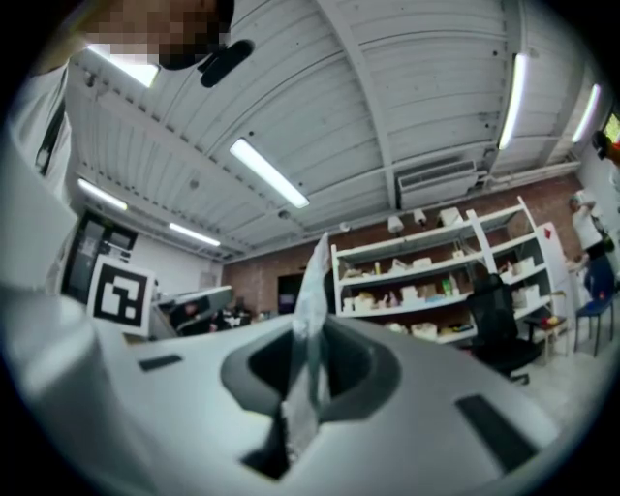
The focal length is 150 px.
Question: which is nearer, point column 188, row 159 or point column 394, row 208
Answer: point column 188, row 159

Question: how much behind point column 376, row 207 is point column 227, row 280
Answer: 1.76 m

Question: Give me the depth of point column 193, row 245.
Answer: 3.92 m

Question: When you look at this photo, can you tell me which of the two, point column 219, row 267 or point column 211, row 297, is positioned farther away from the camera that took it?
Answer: point column 219, row 267

